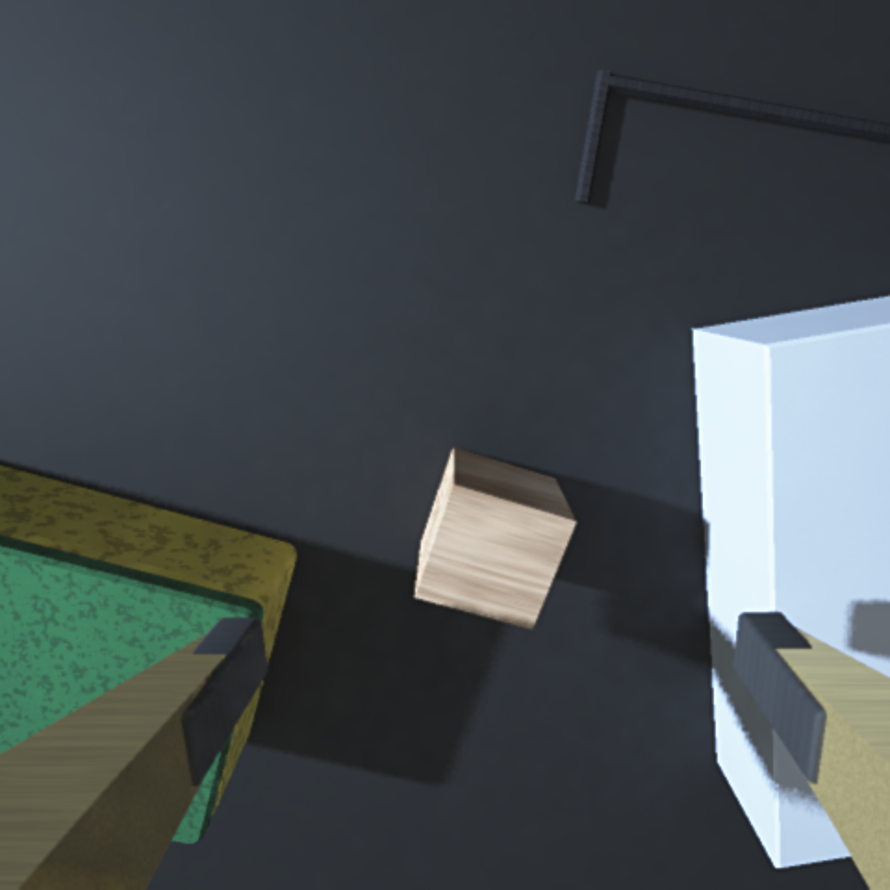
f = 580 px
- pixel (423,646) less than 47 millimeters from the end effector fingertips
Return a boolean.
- False
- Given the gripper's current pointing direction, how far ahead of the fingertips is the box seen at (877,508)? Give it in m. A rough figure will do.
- 0.02 meters.
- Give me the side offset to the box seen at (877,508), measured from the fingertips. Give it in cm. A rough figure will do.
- Right by 9 centimeters.
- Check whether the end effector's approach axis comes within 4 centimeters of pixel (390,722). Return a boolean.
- False
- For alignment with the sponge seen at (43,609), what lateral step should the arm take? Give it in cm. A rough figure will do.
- Left by 10 centimeters.
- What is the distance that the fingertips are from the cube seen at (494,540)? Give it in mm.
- 27 millimeters.
